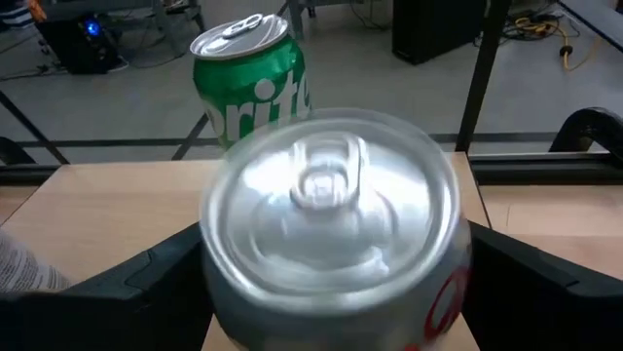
required lateral move for the green can near <255, 79>: left
